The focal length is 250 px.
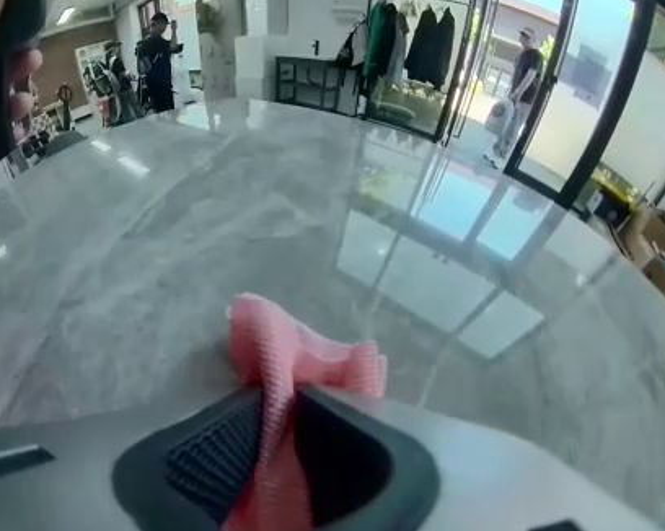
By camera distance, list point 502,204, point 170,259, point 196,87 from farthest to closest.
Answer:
point 196,87 → point 502,204 → point 170,259

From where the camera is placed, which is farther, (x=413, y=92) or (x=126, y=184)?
(x=413, y=92)

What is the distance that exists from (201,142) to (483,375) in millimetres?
431

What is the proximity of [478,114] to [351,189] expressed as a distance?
10.031 feet

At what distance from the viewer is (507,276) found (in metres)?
0.22

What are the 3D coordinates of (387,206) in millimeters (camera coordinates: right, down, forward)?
(59, -62, 258)

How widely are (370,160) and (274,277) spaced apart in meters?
0.25

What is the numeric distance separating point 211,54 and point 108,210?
12.960 ft

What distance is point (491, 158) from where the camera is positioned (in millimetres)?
2552

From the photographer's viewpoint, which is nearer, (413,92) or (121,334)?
(121,334)

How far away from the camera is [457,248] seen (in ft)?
0.76

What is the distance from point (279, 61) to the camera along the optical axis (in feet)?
7.84

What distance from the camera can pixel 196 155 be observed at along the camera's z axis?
0.935 ft

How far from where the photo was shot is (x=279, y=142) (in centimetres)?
33.9

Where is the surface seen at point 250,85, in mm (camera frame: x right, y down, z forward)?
(-944, -2275, 2532)

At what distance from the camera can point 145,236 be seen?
173 mm

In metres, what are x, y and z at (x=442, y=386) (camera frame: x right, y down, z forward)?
(0.068, 0.072, 0.138)

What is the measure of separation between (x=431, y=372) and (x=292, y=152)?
30.5 cm

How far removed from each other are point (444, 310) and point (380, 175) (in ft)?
0.64

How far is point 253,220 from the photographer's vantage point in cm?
20.7

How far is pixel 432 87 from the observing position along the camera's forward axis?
227.1 cm

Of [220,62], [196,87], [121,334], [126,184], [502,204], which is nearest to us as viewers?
[121,334]
